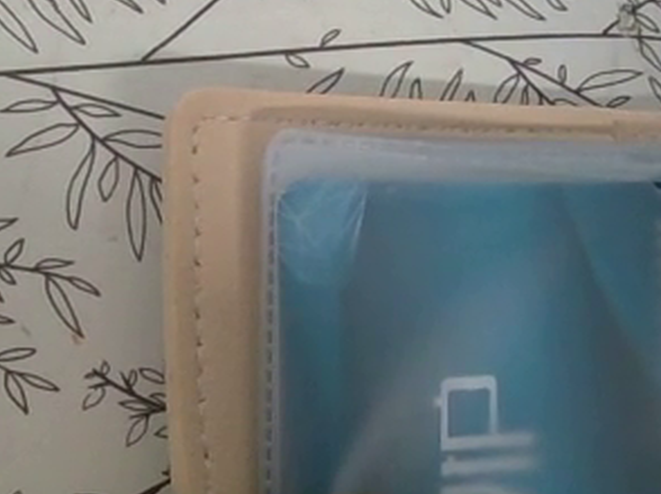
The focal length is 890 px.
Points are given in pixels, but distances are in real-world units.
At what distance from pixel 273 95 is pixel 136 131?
0.017 meters

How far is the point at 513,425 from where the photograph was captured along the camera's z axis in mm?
104

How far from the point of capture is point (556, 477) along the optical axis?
10.6cm

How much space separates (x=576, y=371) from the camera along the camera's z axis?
0.352 ft

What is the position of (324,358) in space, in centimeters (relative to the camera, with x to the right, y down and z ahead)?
(-0.1, 1.2, 9.8)

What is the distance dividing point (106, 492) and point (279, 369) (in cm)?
2.5

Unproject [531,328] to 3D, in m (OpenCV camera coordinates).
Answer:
(0.023, 0.009, 0.106)

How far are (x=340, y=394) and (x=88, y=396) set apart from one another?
29 mm

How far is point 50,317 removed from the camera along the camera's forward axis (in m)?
0.099

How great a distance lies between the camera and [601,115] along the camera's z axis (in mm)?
118

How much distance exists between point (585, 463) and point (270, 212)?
48mm

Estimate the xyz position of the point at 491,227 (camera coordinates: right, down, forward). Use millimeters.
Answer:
(18, -2, 104)

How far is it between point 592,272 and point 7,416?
0.070 meters

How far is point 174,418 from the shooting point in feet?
0.321

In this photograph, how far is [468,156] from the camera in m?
0.105

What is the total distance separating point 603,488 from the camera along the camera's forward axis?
108 millimetres

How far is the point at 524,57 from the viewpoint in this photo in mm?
119
